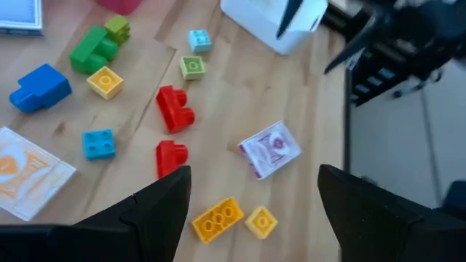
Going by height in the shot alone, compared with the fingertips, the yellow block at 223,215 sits lower.
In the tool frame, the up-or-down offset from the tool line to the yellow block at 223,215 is 15.4cm down.
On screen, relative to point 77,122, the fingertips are lower.
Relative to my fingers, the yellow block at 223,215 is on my left.
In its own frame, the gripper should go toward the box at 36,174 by 22.8cm left and 7.4cm down.
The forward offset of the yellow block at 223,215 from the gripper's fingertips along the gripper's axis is 16.2cm.
